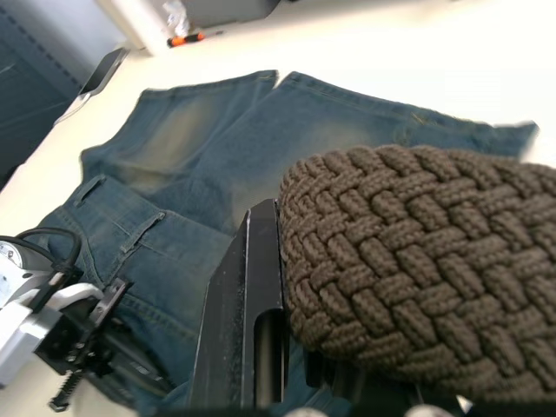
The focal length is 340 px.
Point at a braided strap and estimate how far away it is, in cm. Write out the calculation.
Pixel: (420, 249)
Endpoints: (418, 148), (418, 382)
Apparent size = 382 - 148 = 234 px
Actual size ~ 4.1 cm
Distance from the camera = focal length * actual size / apparent size = 340 * 4.1 / 234 = 6.0 cm
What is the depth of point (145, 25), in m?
0.612
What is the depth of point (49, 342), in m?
0.229
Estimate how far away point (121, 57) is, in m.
0.740
